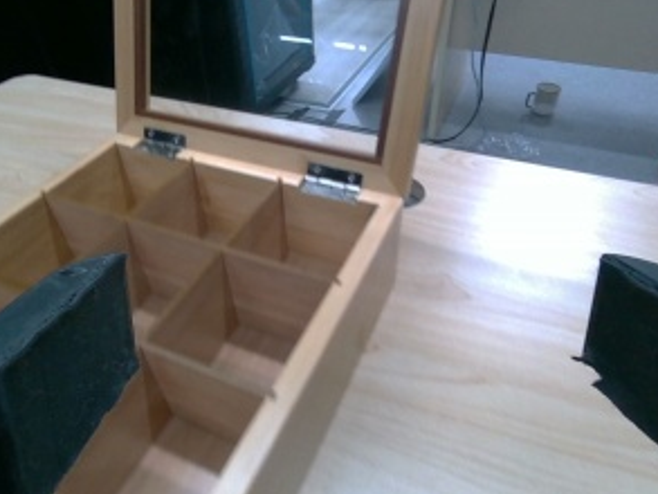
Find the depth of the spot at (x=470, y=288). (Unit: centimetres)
About 34.2cm from the camera.
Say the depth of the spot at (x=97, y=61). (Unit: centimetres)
It's 140.8cm away.
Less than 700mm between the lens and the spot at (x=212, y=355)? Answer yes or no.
Yes.
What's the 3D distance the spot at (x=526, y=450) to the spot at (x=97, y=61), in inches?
I get 60.5in.
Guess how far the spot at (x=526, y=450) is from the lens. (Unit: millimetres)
I'd say 258mm.
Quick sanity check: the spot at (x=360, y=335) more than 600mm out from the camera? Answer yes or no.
No.
